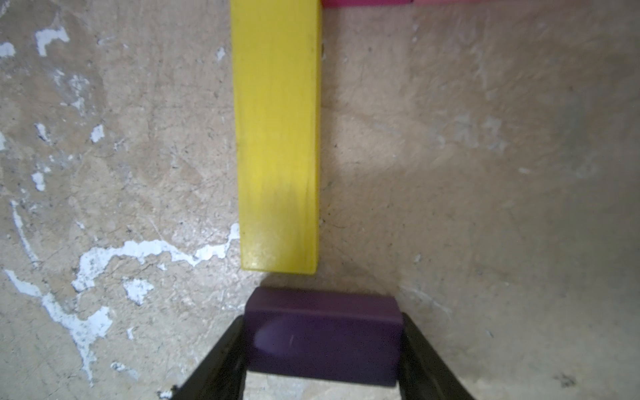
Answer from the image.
Q: how far the purple block near x=323, y=332 from gripper fingers
A: 1.2 centimetres.
Q: Forward distance along the gripper's pointing direction, fingertips to the long yellow block near x=277, y=138?
A: 1.5 centimetres.
Q: In the left-right direction, how far is the long yellow block near x=277, y=138 from the fingers?
A: 1.5 centimetres to the left.
Q: For the gripper to line up with the long yellow block near x=277, y=138, what vertical move in the gripper's own frame is needed?
A: 7.1 centimetres up.
